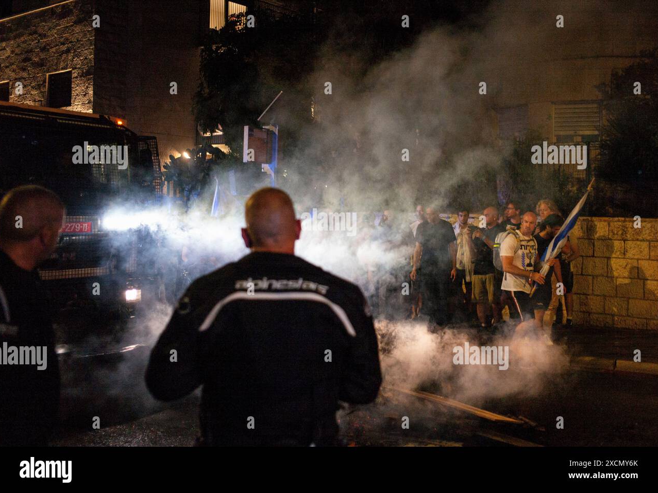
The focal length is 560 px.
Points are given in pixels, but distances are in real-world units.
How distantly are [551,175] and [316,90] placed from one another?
476 cm

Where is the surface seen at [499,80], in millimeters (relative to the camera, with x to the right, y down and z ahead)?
(4208, -4125, 13869)

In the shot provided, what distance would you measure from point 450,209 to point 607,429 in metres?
5.83

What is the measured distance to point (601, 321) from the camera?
859 centimetres

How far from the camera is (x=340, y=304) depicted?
190 centimetres

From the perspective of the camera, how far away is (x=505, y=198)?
397 inches

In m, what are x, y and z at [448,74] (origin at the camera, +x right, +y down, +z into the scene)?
(2.00, -2.87, 9.36)

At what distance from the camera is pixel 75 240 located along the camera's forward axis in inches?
231

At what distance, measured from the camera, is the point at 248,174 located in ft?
40.9

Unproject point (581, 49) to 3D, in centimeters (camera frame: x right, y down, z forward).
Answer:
(640, -499, 1420)

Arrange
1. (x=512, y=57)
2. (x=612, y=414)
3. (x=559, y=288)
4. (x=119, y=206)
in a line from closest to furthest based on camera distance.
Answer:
(x=612, y=414) → (x=119, y=206) → (x=559, y=288) → (x=512, y=57)

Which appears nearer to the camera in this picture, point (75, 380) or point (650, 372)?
point (75, 380)

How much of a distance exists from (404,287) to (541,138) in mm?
5699

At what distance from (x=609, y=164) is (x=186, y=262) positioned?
774 cm

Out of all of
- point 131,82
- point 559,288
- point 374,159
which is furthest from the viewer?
point 131,82

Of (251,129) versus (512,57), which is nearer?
(251,129)

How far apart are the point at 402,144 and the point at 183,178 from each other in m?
3.86

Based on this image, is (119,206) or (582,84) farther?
(582,84)

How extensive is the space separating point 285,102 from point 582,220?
20.5 feet

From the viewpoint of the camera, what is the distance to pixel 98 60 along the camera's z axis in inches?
517

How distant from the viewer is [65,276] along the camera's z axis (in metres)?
5.78

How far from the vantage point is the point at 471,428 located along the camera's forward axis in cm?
418

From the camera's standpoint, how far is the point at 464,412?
447 centimetres
